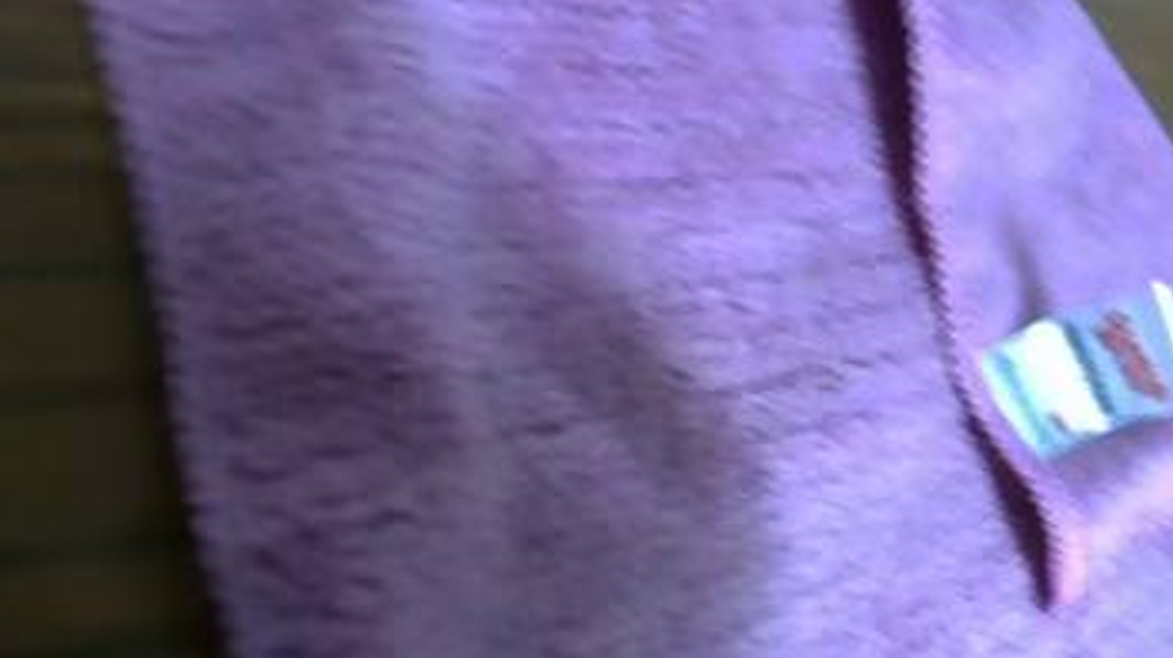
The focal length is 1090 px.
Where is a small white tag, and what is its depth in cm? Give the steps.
Position in the image: (1094, 372)
Opposite edges: (1074, 316), (1113, 430)
Size in pixels = sqrt((1113 - 1074)**2 + (430 - 316)**2) = 120 px
Actual size ~ 2.1 cm
Depth = focal length * actual size / size in pixels = 1090 * 2.1 / 120 = 19.1 cm
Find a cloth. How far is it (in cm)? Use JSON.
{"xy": [633, 141], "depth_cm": 14.6}
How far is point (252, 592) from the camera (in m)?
0.109
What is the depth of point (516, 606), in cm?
12.7
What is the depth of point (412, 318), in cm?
12.3
